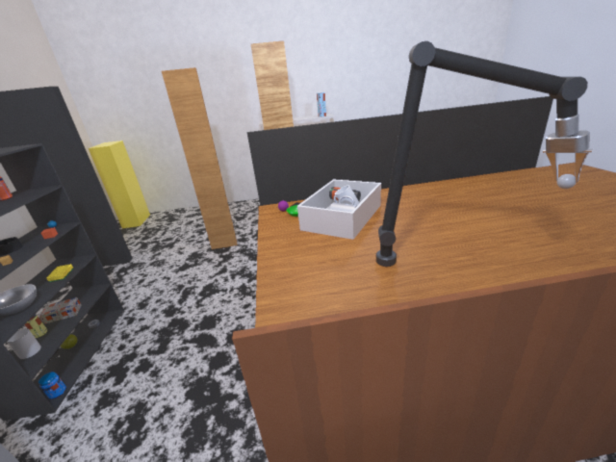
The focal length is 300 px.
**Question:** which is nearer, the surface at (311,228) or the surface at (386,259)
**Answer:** The surface at (386,259)

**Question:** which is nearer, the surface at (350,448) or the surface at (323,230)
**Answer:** The surface at (350,448)

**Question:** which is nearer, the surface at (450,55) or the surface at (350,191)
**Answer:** The surface at (450,55)

